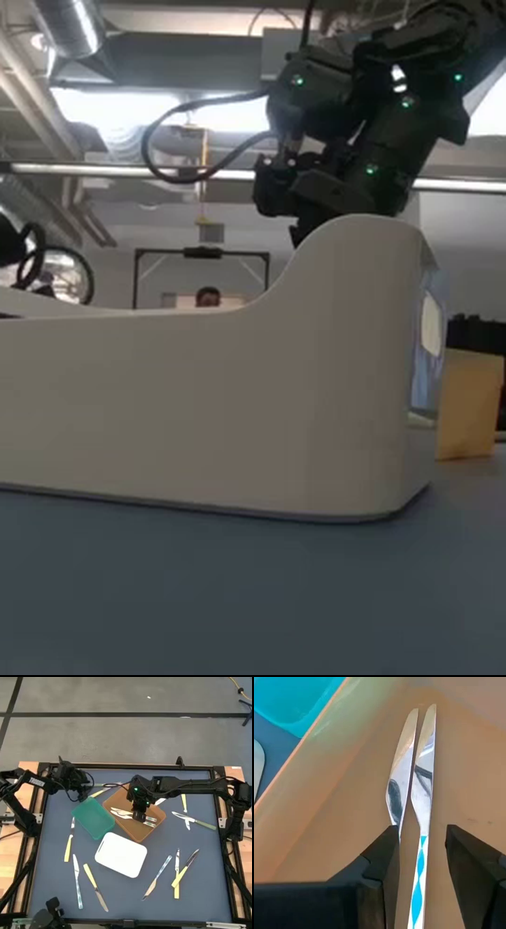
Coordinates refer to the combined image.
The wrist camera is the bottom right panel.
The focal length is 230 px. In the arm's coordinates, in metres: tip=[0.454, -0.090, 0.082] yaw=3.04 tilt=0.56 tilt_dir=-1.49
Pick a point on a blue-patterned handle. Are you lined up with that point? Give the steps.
Blue-patterned handle: at (419, 876)
Spot straight below the gripper: (422, 841)
Error right in the image ≈ -0.003 m
Error up in the image ≈ -0.026 m
Image right, in the arm's axes = (cos(yaw), sin(yaw)) = (cos(3.04), sin(3.04)) = (-0.995, 0.101)
Image up, in the arm's axes = (-sin(yaw), cos(yaw)) = (-0.101, -0.995)
Move = error right × image right + error up × image up = -0.003 × (-0.995, 0.101) + (-0.026) × (-0.101, -0.995) = (0.006, 0.026) m
Goal = tip + move = (0.454, -0.090) + (0.006, 0.026) = (0.460, -0.064) m
Length of the move = √(0.006² + 0.026²) = 0.027 m
Lined up (within 0.02 m)? 0.027 ≥ 0.02, so no
